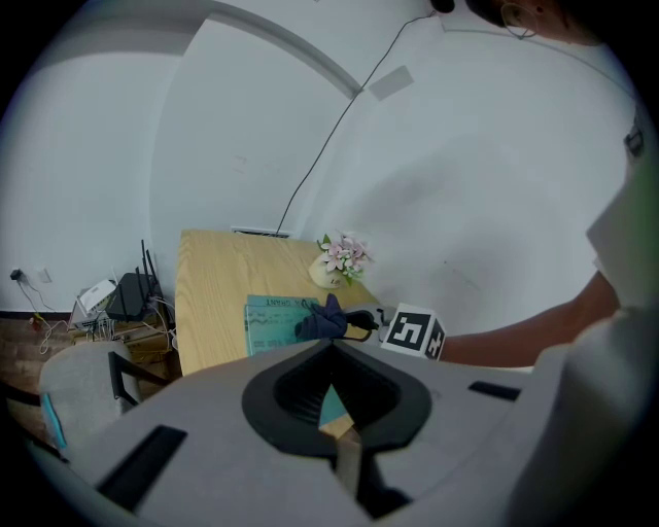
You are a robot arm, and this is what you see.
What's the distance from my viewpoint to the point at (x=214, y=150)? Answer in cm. 40.5 centimeters.
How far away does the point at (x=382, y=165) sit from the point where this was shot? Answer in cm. 56.0 centimeters.
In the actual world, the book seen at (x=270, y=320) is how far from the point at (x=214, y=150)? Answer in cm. 60.1 centimeters.
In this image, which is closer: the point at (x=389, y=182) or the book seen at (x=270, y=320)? The book seen at (x=270, y=320).
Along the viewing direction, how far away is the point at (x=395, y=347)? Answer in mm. 179 millimeters.
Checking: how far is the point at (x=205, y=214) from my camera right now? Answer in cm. 52.4 centimeters.
